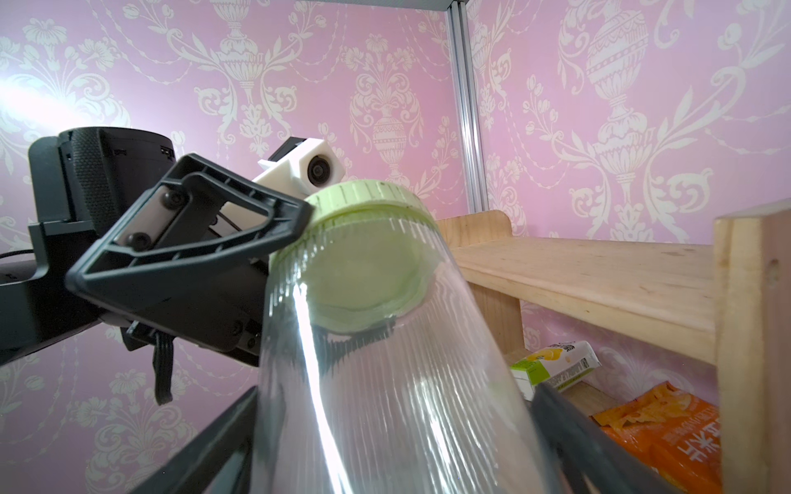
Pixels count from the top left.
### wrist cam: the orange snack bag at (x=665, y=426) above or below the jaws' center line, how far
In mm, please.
Down 195 mm.

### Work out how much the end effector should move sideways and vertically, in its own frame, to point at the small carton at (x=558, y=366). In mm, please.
Right 240 mm; down 250 mm.

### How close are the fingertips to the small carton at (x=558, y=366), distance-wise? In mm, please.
Around 418 mm.

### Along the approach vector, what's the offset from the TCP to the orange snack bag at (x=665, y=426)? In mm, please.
Around 114 mm.

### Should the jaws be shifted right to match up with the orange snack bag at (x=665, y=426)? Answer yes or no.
Yes.

